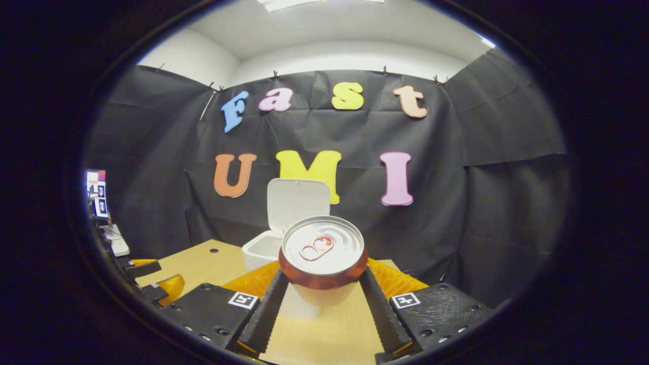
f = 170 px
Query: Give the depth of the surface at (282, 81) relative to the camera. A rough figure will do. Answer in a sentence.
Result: The surface at (282, 81) appears at a camera distance of 909 mm.
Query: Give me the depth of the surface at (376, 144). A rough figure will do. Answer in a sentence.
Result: The surface at (376, 144) has a depth from the camera of 798 mm.
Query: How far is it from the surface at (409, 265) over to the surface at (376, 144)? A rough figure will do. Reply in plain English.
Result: Straight-line distance, the surface at (409, 265) to the surface at (376, 144): 801 mm.
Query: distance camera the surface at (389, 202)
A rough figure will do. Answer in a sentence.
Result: From where the picture was taken, the surface at (389, 202) is about 754 mm away.
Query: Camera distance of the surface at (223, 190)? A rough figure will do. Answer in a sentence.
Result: From the lens, the surface at (223, 190) is about 862 mm away.
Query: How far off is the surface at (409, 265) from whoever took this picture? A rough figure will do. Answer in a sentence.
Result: The surface at (409, 265) appears at a camera distance of 744 mm.
